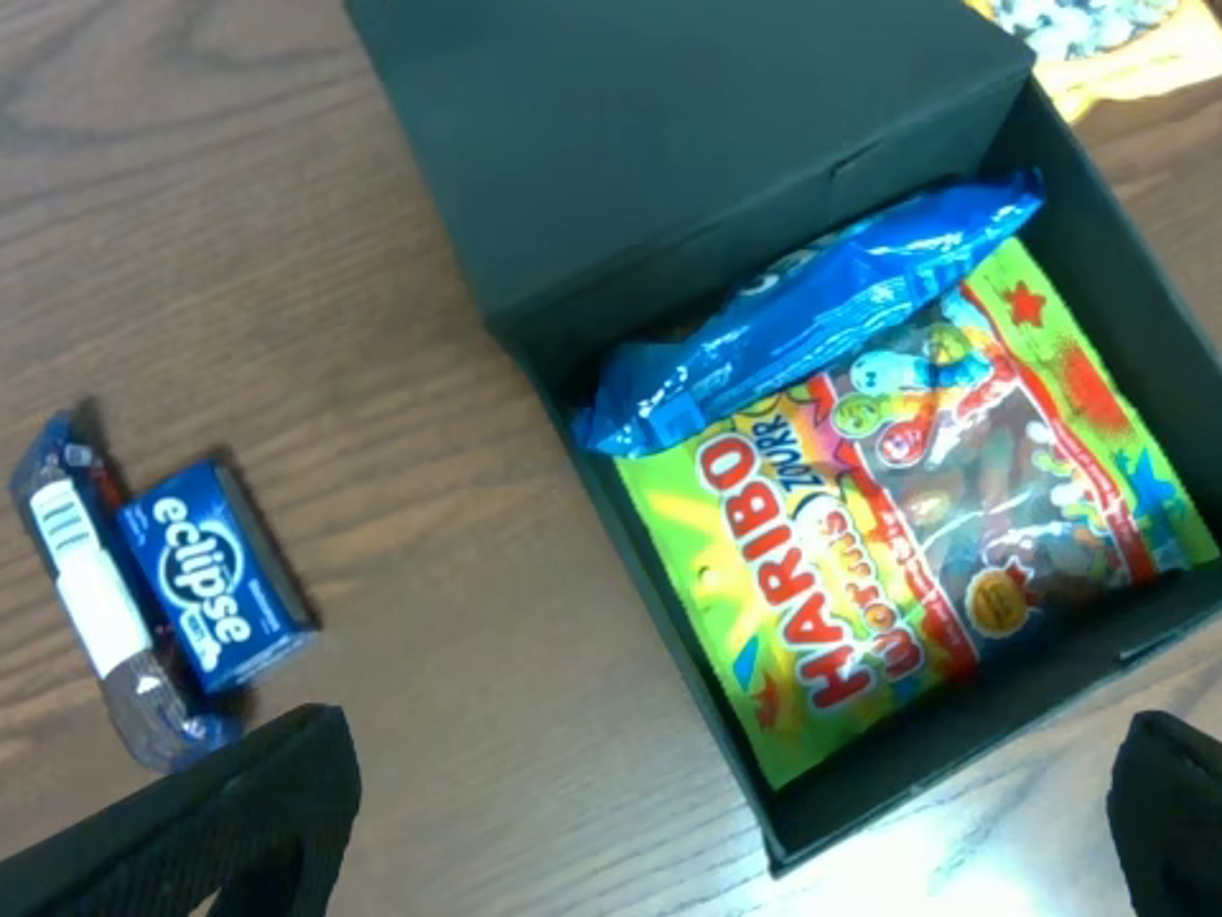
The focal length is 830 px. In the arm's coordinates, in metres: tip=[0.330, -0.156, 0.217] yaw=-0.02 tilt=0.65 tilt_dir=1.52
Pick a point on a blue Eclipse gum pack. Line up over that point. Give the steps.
Blue Eclipse gum pack: at (202, 548)
Spot straight below the gripper: (710, 664)
Offset right in the image ≈ -0.187 m
Offset up in the image ≈ 0.040 m
Image right, in the arm's axes = (cos(yaw), sin(yaw)) = (cos(-0.02), sin(-0.02)) = (1.000, -0.020)
Image up, in the arm's axes = (-sin(yaw), cos(yaw)) = (0.020, 1.000)
Move = offset right × image right + offset up × image up = -0.187 × (1.000, -0.020) + 0.040 × (0.020, 1.000) = (-0.186, 0.044) m
New position = tip + move = (0.330, -0.156) + (-0.186, 0.044) = (0.144, -0.112) m
Length of the move = √((-0.186)² + 0.044²) = 0.191 m
Lined up to begin with (within 0.02 m)? 0.191 ≥ 0.02, so no
